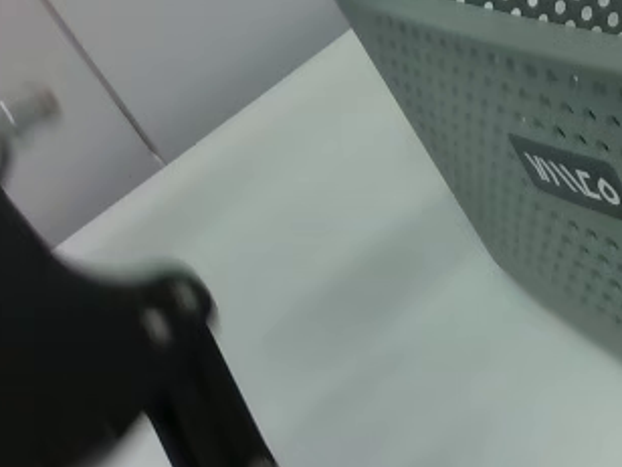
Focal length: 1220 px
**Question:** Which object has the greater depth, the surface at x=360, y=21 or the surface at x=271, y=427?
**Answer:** surface at x=271, y=427

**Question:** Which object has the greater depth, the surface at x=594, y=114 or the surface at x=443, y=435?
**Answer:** surface at x=443, y=435

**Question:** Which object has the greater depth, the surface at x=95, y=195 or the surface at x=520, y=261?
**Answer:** surface at x=95, y=195

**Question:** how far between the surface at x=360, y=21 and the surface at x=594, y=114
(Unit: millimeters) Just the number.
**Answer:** 140

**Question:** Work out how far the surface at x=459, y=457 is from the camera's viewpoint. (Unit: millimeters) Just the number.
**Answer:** 438

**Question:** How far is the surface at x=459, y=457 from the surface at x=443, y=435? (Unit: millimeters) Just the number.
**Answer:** 16

